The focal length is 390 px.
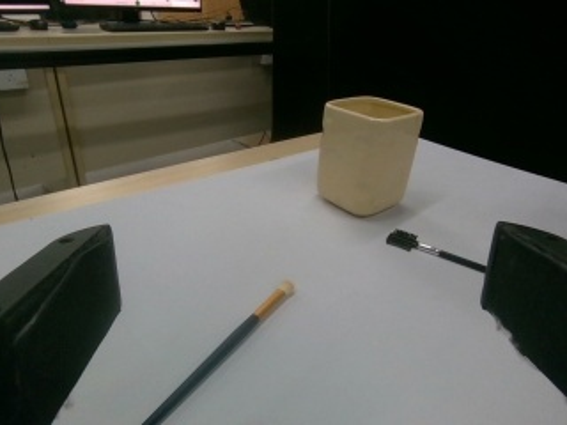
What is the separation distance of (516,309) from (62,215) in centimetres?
41.4

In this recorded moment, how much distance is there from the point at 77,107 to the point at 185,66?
18.62 inches

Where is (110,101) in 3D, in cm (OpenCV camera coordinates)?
(-66.5, -42.7, 144.1)

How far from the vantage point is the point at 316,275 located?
333 mm

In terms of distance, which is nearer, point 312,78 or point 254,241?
point 254,241

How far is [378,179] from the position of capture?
40.0 centimetres

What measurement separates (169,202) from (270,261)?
0.152 m

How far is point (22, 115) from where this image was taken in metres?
1.248

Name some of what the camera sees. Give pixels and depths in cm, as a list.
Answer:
- cream square cup (369, 153): 38.4 cm

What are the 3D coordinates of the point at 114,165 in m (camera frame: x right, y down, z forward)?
(-0.701, -0.195, 1.553)

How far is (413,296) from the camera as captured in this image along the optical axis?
31.9 centimetres

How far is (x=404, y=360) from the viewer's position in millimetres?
262

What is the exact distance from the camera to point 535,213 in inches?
18.19

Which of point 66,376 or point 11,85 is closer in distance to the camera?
point 66,376

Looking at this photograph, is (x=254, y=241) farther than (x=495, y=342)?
Yes

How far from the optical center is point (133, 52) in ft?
3.450

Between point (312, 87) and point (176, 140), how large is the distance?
0.694 metres

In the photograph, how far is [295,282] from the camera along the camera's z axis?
1.062ft
